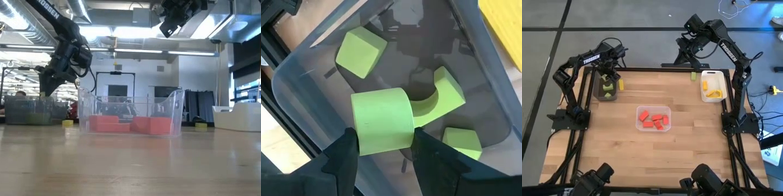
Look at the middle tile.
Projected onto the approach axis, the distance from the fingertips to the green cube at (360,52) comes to 5.9 centimetres.
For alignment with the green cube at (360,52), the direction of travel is left.
